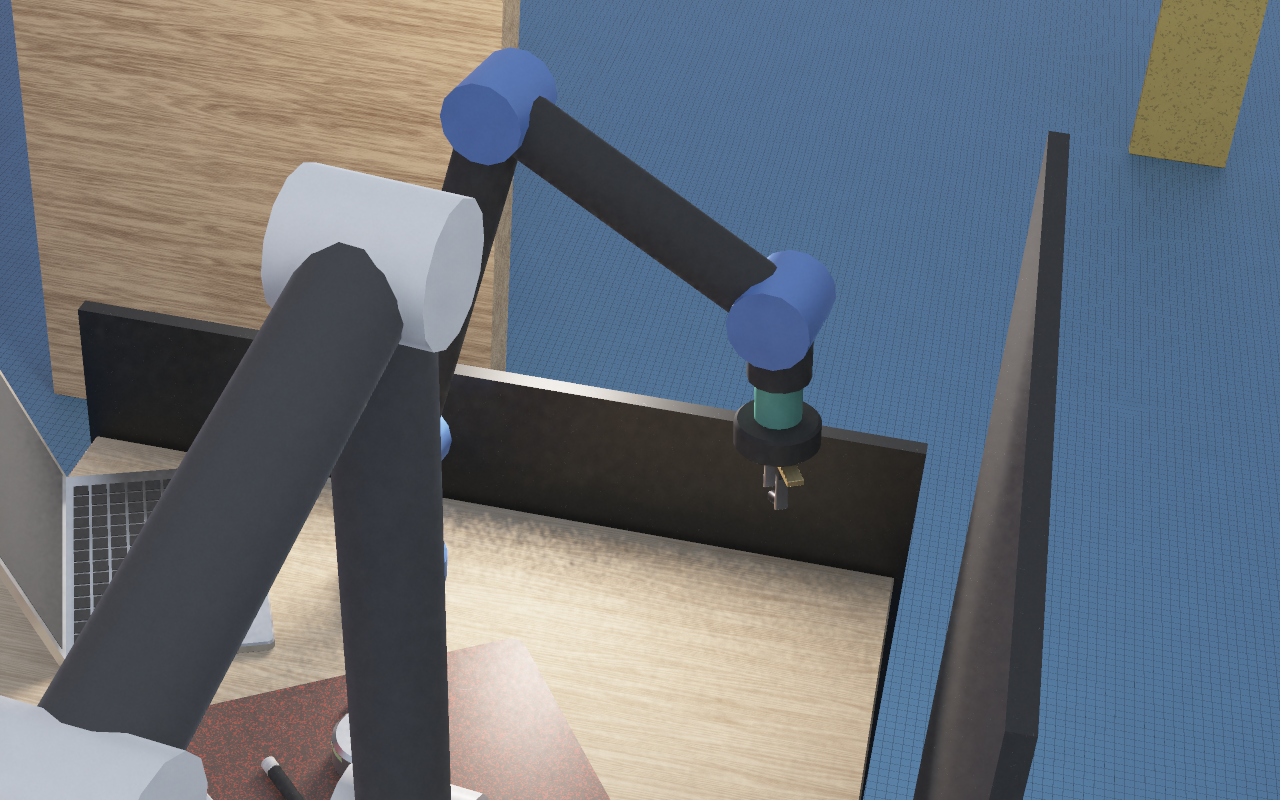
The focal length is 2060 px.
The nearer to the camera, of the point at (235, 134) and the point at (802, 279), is the point at (802, 279).
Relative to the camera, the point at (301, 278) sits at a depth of 127 centimetres.
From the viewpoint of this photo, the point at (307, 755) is 195 centimetres away.
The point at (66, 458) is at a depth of 362 centimetres.
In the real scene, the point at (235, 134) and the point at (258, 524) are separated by 235 centimetres, point to point.
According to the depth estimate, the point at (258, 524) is 114 centimetres from the camera.
